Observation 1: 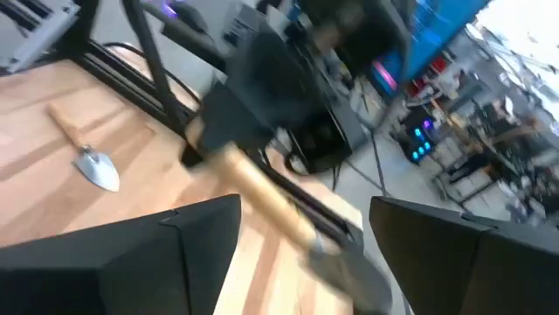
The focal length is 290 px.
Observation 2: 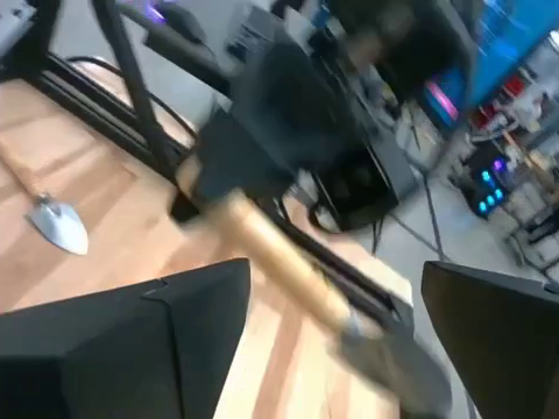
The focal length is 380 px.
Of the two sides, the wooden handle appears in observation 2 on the left.
